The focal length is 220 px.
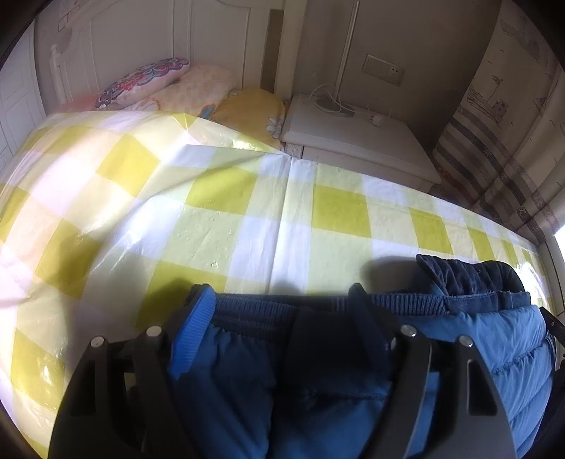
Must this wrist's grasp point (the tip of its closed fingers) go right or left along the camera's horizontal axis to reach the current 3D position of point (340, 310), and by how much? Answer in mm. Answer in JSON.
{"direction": "right", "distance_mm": 37}

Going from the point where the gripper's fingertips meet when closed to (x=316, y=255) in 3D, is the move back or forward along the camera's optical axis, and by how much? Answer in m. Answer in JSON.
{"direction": "forward", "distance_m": 0.036}

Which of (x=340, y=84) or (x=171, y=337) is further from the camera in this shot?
(x=340, y=84)

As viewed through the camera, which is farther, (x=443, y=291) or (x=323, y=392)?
(x=443, y=291)

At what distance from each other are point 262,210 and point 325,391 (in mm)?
145

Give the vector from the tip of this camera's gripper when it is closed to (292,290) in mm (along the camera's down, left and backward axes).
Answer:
(5, -7, -18)

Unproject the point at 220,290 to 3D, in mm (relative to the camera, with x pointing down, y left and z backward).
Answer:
(39, 42, -142)

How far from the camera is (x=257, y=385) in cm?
10.2

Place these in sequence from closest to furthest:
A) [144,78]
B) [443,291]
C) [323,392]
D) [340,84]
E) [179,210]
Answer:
[323,392], [443,291], [179,210], [144,78], [340,84]

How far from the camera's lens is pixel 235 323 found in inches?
4.82

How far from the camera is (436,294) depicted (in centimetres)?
11.8

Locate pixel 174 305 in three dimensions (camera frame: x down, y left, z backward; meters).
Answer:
(0.049, 0.073, -0.129)

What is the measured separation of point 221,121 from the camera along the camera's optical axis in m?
0.58

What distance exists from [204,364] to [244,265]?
0.247ft

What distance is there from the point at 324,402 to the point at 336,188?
0.19m

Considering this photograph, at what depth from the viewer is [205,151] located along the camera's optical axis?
22.5 centimetres

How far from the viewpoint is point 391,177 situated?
0.59m

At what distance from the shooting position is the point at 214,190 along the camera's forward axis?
191 mm

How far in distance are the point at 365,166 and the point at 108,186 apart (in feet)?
1.98

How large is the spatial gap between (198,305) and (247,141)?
0.22 m

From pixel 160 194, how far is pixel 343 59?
773mm

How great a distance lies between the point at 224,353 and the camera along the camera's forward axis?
11.4 cm

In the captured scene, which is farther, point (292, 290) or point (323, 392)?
point (292, 290)

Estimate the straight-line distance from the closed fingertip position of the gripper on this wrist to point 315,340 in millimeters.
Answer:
38

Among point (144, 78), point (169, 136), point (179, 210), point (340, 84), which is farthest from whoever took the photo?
point (340, 84)

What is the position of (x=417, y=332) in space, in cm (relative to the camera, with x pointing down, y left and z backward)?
(3.9, -5.3, -6.7)

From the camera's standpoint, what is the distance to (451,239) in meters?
0.20
